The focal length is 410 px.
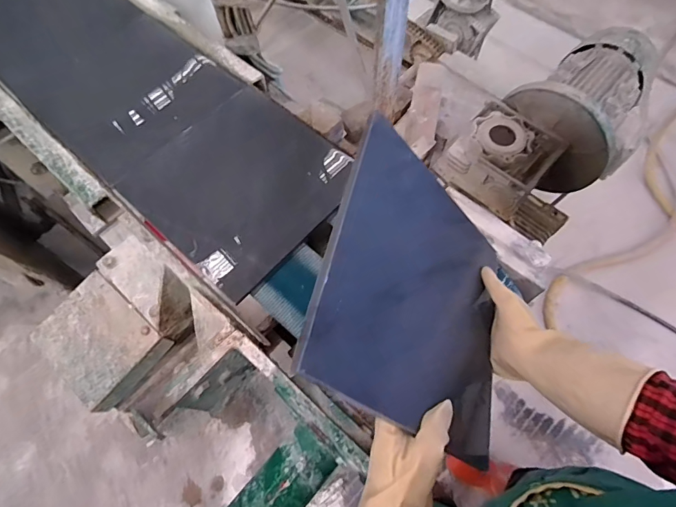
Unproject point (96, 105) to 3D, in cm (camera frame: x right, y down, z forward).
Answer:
(-44.1, -27.1, 74.9)

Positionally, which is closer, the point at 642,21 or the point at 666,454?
the point at 666,454

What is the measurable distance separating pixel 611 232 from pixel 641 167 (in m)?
0.287

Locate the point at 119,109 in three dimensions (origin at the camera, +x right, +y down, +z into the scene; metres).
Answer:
(-0.396, -0.262, 0.744)

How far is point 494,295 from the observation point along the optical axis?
0.527 metres

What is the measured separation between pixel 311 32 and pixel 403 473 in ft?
6.261

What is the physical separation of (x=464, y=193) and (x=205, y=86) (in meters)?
0.513

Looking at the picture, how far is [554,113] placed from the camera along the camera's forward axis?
0.607m

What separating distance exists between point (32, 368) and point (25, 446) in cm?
21.8

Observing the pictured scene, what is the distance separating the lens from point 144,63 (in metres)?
0.801

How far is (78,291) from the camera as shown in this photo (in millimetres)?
1013

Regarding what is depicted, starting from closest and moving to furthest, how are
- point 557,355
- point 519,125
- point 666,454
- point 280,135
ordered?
point 666,454 → point 557,355 → point 519,125 → point 280,135

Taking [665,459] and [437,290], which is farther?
[437,290]

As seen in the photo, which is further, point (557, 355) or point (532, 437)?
point (532, 437)

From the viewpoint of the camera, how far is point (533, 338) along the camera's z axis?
1.508 feet

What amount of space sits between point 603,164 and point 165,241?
2.229 feet

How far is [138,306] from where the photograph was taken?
97.5cm

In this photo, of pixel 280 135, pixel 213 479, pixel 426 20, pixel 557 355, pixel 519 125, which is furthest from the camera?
pixel 426 20

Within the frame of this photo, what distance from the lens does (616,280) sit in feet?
4.493

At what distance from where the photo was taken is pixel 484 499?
1.079 meters

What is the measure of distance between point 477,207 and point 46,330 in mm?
1010

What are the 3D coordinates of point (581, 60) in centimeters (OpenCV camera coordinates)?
(40.6, -32.0, 67.4)

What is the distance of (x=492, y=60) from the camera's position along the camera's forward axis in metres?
1.776
